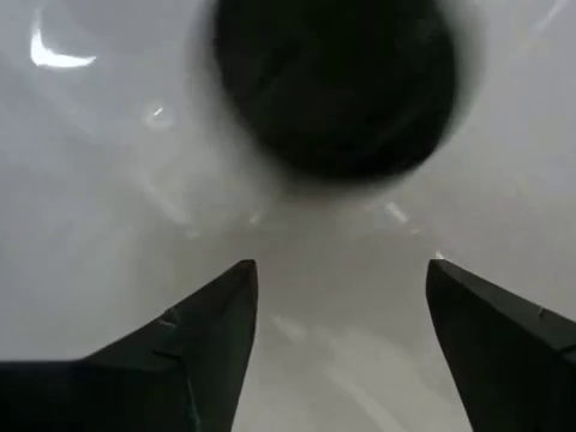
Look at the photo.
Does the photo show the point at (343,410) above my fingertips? No.
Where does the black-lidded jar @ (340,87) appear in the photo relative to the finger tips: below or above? Above.
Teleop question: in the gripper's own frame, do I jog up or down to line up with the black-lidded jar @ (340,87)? Up.
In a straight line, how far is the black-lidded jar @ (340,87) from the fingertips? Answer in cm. 9 cm.
